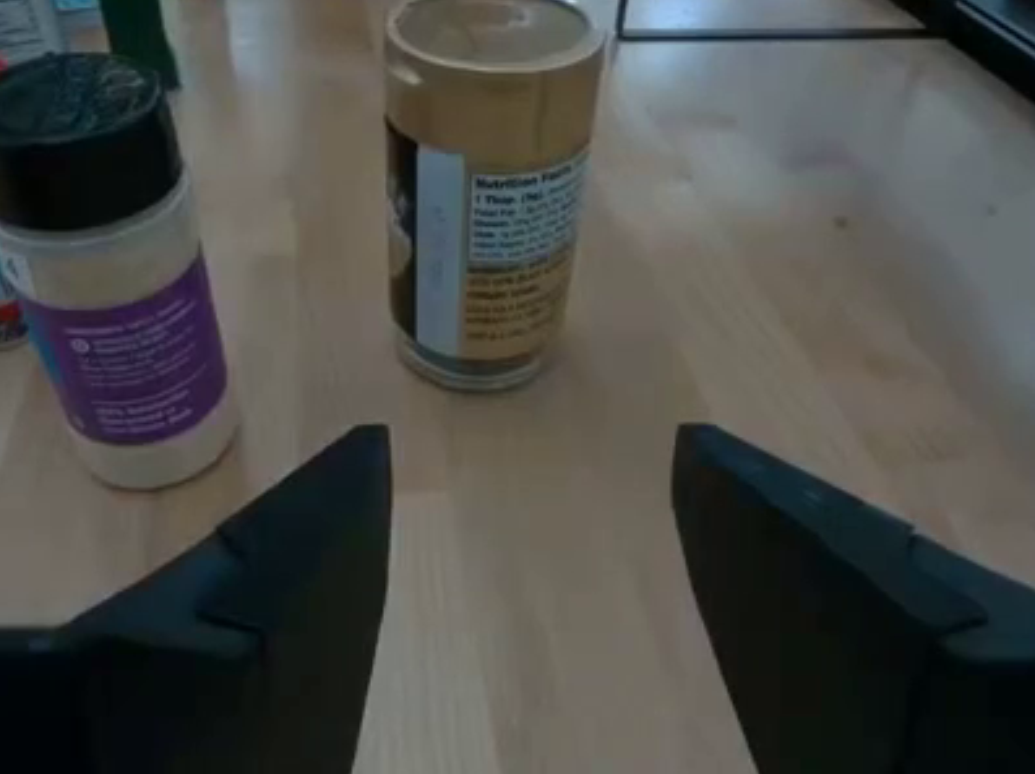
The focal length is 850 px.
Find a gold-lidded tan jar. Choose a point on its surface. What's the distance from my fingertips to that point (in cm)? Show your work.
Where the fingertips would meet: at (535, 453), depth ≈ 10.9 cm
Gold-lidded tan jar: at (494, 48), depth ≈ 22.4 cm
Forward = object depth - fingertip depth = 22.4 - 10.9 = 11.5 cm
Right of the fingertips ≈ 0.0 cm
Down from the fingertips ≈ -8.8 cm
Total distance = √(forward² + right² + down²) = √(11.5² + 0.0² + (-8.8)²) = 14.5 cm
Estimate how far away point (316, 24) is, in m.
0.492
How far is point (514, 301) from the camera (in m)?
0.251
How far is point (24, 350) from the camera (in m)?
0.284
